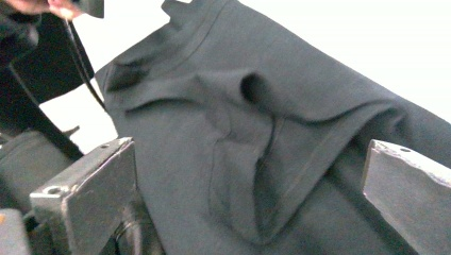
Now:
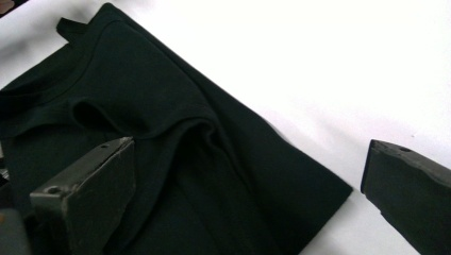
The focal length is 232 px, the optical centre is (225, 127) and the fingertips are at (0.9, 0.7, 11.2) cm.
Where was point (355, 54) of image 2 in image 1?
out of view
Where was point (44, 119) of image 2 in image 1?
[160, 93]
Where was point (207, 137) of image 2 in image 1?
[392, 124]
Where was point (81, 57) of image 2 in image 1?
[193, 34]
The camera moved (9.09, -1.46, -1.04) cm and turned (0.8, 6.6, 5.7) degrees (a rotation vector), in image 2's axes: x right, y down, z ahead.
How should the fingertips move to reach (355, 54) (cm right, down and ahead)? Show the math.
Same point in image 1: out of view, so can't triangulate
Estimated depth ≈ 19.3 cm
Right of the camera ≈ 11.0 cm
Down from the camera ≈ -6.1 cm
From the fingertips = (right, down, depth) - fingertips = (11.0, -6.1, 19.3) - (0.9, 0.7, 11.2) = (10.1, -6.8, 8.1) cm
Would the fingertips close on that exact spot? no
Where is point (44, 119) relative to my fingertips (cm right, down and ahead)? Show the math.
Same point in image 1: (160, 93)
Lens distortion: small
Without the rotation = (160, 93) rotated by (-0.8, -6.6, -5.7) degrees = (127, 103)
Parallax in x = 127 - 44 = 83 px
Pixels from centre = 127 - 225 = -98 px
Depth = (focal length × move right - pixels from centre × move ahead) / parallax = (232 × 9.09 - (-98) × (-1.04)) / 83 = (2108.88 - 101.92) / 83 = 2006.96 / 83 = 24.2 cm
Right of the camera ≈ -19.1 cm
Down from the camera ≈ -0.8 cm
From the fingertips = (right, down, depth) - fingertips = (-19.1, -0.8, 24.2) - (0.9, 0.7, 11.2) = (-20.0, -1.5, 13.0) cm
Would the fingertips close on that exact spot? no
